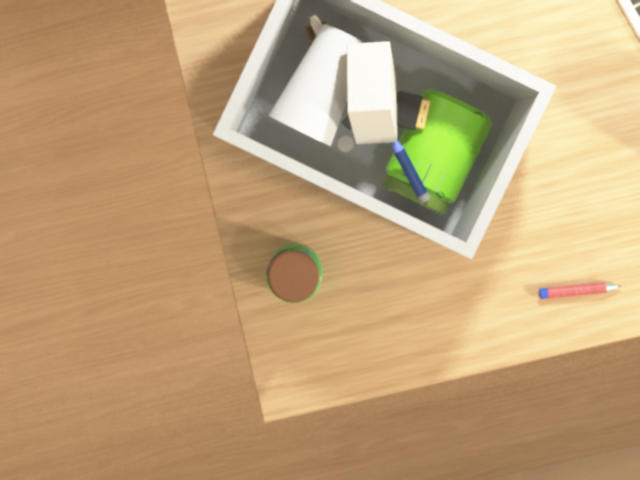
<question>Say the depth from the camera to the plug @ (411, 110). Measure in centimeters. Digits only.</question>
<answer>152</answer>
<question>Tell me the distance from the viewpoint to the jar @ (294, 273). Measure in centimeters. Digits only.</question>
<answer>151</answer>
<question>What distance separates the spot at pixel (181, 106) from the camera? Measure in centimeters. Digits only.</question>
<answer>254</answer>
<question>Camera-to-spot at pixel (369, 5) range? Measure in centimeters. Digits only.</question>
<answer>144</answer>
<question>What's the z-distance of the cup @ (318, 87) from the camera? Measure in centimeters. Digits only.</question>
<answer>147</answer>
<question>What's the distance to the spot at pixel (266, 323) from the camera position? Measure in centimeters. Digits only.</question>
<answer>162</answer>
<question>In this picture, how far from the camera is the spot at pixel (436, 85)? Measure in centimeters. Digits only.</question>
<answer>161</answer>
